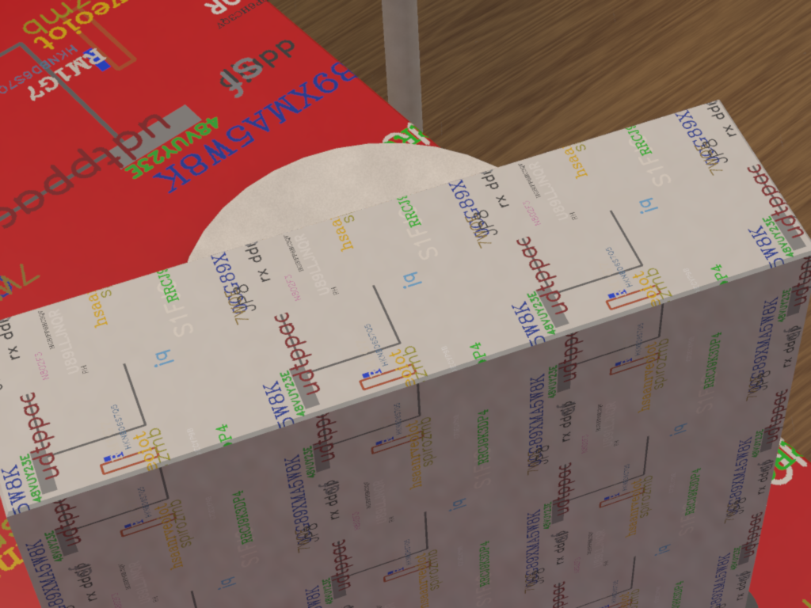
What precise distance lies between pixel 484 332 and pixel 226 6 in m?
0.561

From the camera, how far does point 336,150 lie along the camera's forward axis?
90.3 cm

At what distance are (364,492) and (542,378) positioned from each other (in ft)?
0.176

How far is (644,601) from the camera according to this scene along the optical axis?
59.4 cm

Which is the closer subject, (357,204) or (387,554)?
(387,554)

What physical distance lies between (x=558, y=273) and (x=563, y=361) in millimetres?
22

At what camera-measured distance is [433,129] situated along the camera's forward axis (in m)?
1.813

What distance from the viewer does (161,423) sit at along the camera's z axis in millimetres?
455

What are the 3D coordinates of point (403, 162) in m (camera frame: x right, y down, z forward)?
(-0.001, -0.066, 0.901)

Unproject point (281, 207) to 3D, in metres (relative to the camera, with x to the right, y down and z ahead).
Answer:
(-0.057, -0.044, 0.891)

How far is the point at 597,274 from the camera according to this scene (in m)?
0.477

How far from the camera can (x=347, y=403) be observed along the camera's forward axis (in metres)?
0.457

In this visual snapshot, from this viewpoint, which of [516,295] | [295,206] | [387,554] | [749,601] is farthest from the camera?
[295,206]

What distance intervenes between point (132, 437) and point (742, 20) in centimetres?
151.5

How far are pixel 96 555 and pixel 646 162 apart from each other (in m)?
0.170

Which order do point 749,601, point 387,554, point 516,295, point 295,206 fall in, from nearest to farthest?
point 516,295 → point 387,554 → point 749,601 → point 295,206

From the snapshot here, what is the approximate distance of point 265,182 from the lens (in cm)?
89.3

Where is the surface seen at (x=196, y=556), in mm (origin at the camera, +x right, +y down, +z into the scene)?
(-52, 63, 483)

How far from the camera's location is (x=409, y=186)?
2.947ft

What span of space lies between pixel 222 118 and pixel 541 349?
0.504 meters

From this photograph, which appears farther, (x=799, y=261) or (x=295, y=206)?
(x=295, y=206)

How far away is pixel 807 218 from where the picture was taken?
1.731m

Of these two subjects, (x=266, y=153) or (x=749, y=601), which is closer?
(x=749, y=601)
